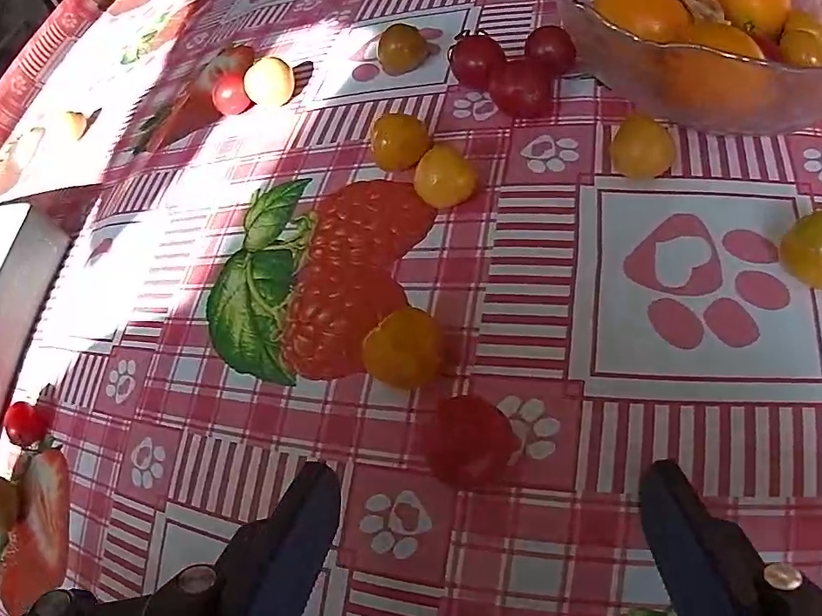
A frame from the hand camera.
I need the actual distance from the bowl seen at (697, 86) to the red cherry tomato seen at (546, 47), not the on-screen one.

Looks like 2.7 inches.

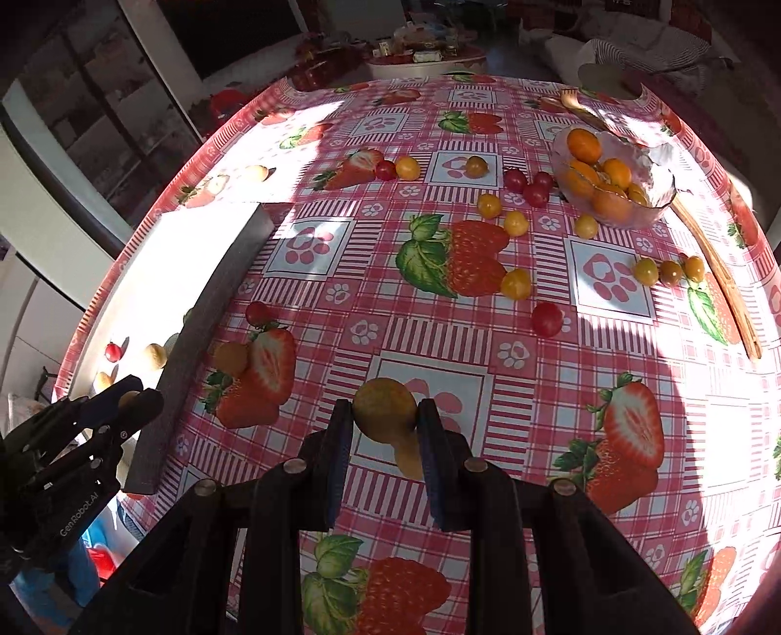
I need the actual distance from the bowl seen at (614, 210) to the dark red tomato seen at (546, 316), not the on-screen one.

Looks like 4.6 inches.

